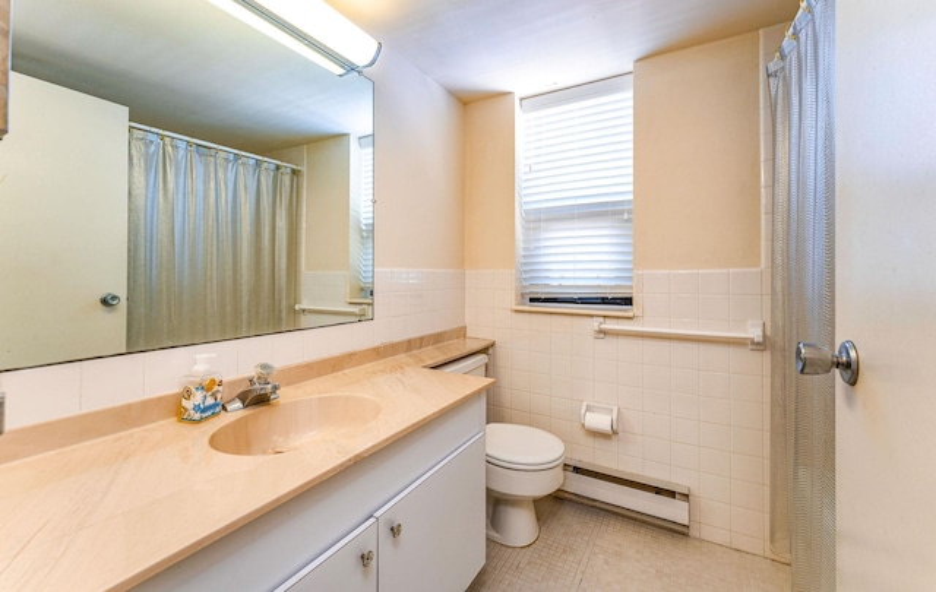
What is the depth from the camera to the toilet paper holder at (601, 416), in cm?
188.4
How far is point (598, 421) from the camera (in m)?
1.826
